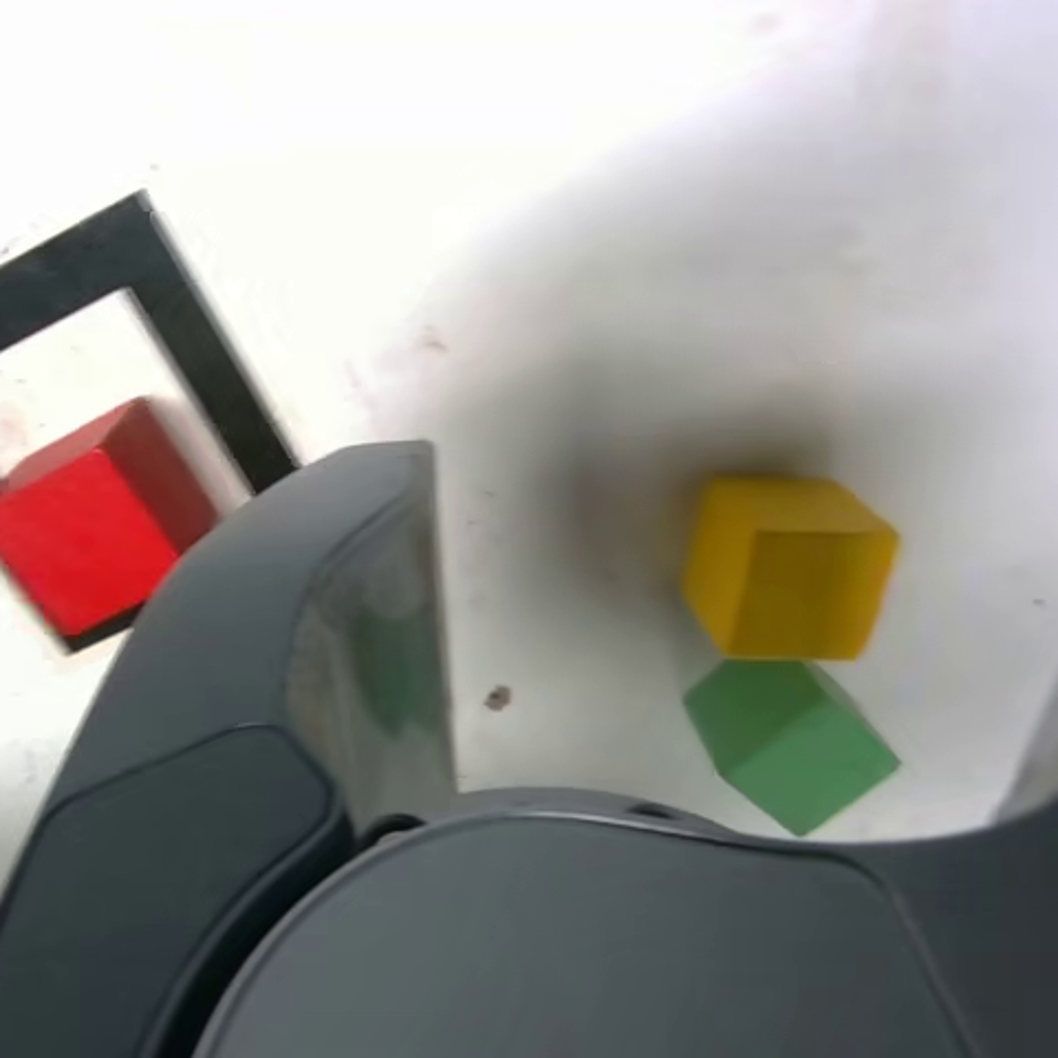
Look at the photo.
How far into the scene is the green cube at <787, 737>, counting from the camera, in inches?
10 inches

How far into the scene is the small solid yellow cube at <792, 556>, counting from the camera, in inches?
9 inches

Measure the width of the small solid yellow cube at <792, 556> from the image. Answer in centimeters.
5 centimeters

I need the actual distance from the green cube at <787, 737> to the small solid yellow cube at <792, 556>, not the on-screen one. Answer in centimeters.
6 centimeters

